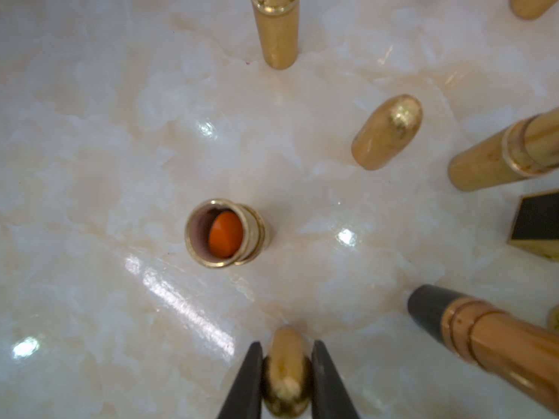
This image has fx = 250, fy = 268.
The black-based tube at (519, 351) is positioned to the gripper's right.
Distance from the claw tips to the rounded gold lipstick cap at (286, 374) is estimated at 1.9 centimetres.
